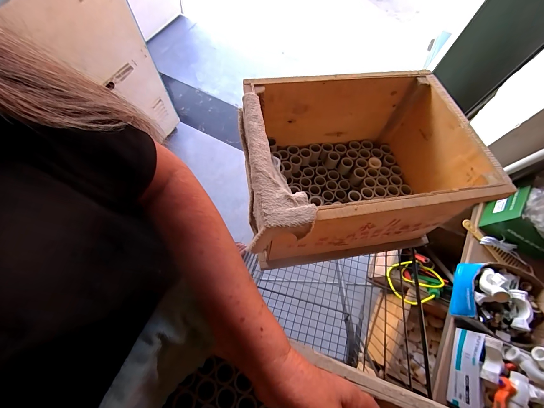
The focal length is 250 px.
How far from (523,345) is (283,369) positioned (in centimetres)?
85.7

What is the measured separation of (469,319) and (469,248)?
262 millimetres

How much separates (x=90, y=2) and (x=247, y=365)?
1.245 m

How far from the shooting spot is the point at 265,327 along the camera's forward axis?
0.729 feet

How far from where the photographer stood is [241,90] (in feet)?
6.010

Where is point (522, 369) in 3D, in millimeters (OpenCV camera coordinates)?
(614, 405, 607)

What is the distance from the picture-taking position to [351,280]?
894 mm

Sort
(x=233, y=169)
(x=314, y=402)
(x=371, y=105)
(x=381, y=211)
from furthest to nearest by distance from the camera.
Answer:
(x=233, y=169) > (x=371, y=105) > (x=381, y=211) > (x=314, y=402)

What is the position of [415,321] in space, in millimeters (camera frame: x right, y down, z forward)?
(610, 498, 1052)

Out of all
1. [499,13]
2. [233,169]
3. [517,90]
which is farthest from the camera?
[233,169]

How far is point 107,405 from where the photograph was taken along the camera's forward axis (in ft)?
0.686

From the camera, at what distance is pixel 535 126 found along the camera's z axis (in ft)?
2.200

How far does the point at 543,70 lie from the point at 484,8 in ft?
1.093

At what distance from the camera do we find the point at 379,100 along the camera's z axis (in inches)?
22.56

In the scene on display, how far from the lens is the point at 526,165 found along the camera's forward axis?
74.7 centimetres

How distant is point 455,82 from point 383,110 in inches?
42.44

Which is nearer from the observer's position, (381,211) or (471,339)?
(381,211)

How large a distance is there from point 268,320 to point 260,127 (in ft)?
0.989

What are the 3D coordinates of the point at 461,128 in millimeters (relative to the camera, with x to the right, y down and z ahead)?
(357, -141, 467)

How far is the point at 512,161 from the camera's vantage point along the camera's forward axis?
0.762 m

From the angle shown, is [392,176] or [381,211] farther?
[392,176]

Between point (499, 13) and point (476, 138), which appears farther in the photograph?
point (499, 13)

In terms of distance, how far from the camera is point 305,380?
20.8 cm
